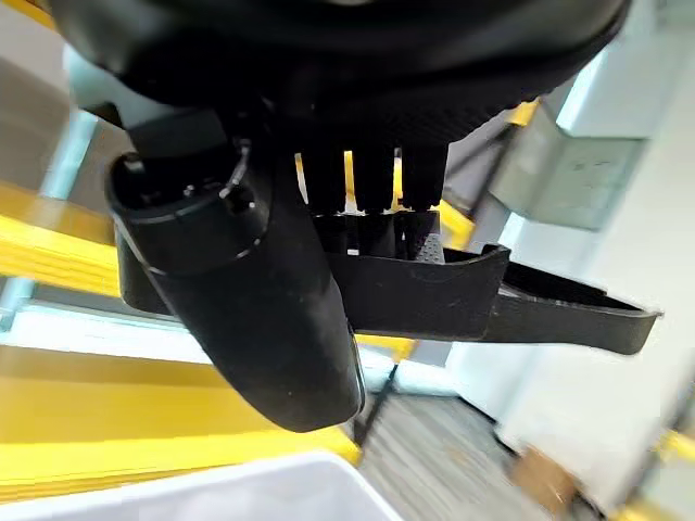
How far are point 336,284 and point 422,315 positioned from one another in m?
0.030

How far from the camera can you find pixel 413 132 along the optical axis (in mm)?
65

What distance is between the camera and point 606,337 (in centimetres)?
12.7

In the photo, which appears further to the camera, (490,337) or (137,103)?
(490,337)

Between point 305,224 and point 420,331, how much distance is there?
5.1 centimetres

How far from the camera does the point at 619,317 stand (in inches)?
4.89

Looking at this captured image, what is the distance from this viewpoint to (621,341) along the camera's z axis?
0.428ft

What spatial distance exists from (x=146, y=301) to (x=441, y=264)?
8.1 centimetres

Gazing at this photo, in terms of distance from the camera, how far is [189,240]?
0.181 ft

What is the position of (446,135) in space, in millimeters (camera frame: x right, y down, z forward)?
(21, -28, 68)

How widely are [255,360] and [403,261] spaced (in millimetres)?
44

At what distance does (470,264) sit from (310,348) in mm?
48

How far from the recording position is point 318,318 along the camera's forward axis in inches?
2.84

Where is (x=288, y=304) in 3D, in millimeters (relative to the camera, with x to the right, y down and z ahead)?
(-12, 7, 66)

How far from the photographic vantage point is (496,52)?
45mm

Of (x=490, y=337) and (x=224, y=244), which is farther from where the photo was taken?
(x=490, y=337)

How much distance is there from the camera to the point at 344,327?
0.271 ft

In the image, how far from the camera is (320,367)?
0.261ft

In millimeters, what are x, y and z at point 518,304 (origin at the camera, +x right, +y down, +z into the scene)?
(56, 11, 107)

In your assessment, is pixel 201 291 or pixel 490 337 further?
pixel 490 337

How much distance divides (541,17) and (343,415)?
0.095 meters
